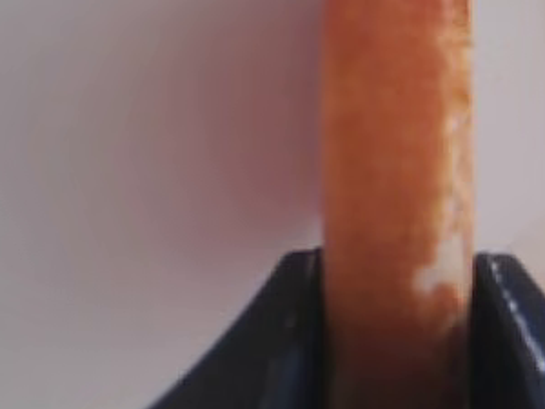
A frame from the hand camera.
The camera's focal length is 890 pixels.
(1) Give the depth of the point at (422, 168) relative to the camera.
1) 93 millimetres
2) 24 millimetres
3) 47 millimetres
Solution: 1
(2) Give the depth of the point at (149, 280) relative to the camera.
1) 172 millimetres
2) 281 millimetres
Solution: 1
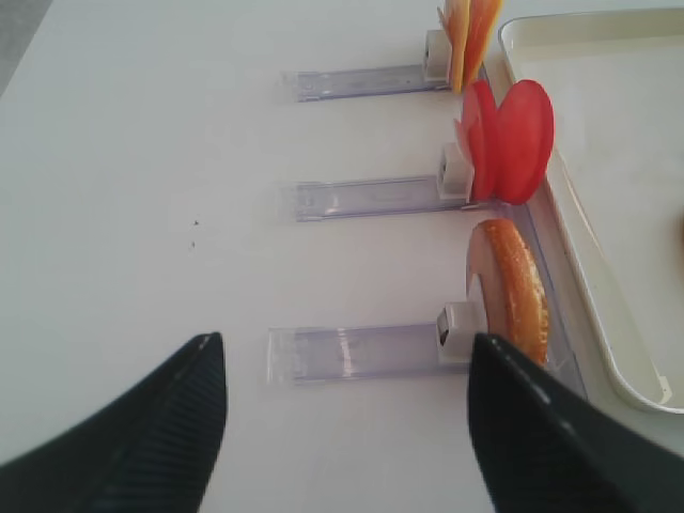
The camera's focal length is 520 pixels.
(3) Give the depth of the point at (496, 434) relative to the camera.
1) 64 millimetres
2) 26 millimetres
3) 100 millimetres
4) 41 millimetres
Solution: 3
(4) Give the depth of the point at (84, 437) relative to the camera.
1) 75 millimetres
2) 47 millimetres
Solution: 1
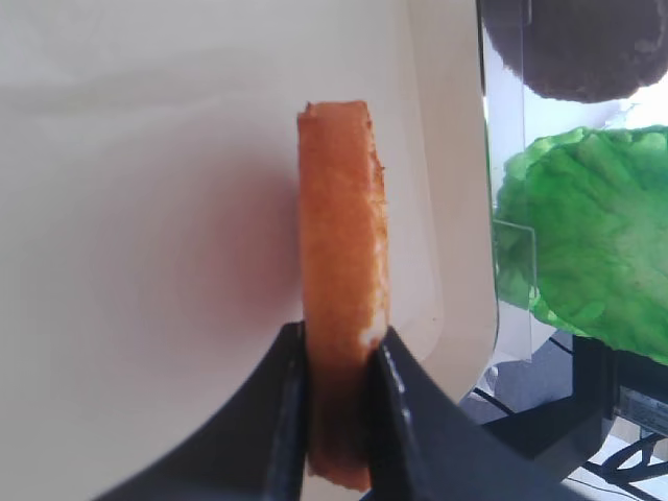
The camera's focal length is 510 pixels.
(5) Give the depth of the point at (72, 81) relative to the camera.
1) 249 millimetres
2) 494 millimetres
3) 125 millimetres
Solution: 3
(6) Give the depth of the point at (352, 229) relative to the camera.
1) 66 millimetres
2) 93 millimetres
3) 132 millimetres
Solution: 2
